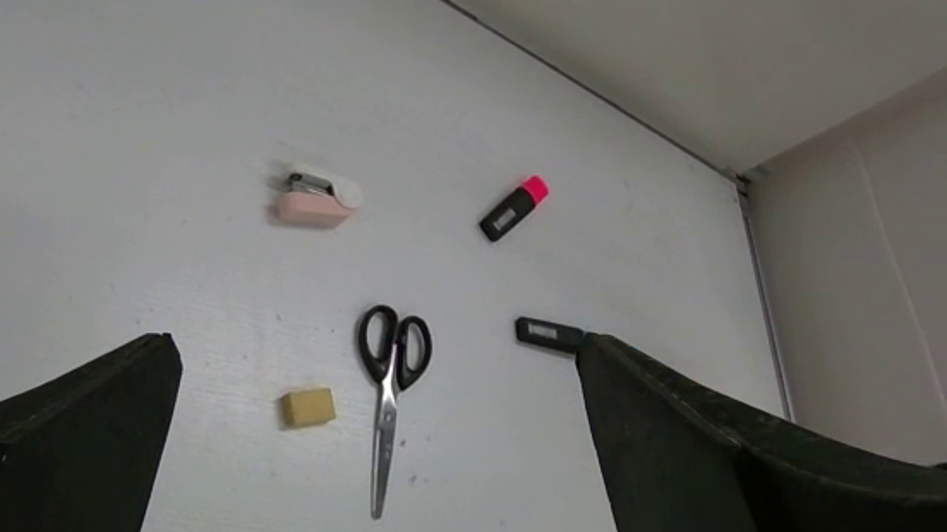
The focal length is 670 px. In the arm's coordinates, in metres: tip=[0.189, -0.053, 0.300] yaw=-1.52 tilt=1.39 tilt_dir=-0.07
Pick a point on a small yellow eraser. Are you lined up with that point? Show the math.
Small yellow eraser: pixel (306, 409)
Going straight down, the gripper lands at: (105, 506)
Gap right in the picture ≈ 0.115 m
Gap up in the picture ≈ 0.070 m
Picture right, in the arm's axes = (cos(yaw), sin(yaw)) = (cos(-1.52), sin(-1.52)) = (0.051, -0.999)
Picture up, in the arm's axes = (-sin(yaw), cos(yaw)) = (0.999, 0.051)
Move = gap right · picture right + gap up · picture up = 0.115 · (0.051, -0.999) + 0.070 · (0.999, 0.051) = (0.076, -0.111) m
Target = tip + move = (0.189, -0.053) + (0.076, -0.111) = (0.265, -0.164) m
Distance to move = √(0.076² + (-0.111)²) = 0.135 m
Lined up (within 0.02 m)? 0.135 ≥ 0.02, so no
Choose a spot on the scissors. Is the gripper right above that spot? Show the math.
Scissors: pixel (386, 362)
Going straight down, the gripper lands at: (105, 506)
Gap right in the picture ≈ 0.181 m
Gap up in the picture ≈ 0.117 m
Picture right, in the arm's axes = (cos(yaw), sin(yaw)) = (cos(-1.52), sin(-1.52)) = (0.051, -0.999)
Picture up, in the arm's axes = (-sin(yaw), cos(yaw)) = (0.999, 0.051)
Move = gap right · picture right + gap up · picture up = 0.181 · (0.051, -0.999) + 0.117 · (0.999, 0.051) = (0.126, -0.175) m
Target = tip + move = (0.189, -0.053) + (0.126, -0.175) = (0.315, -0.228) m
Distance to move = √(0.126² + (-0.175)²) = 0.216 m
Lined up (within 0.02 m)? 0.216 ≥ 0.02, so no
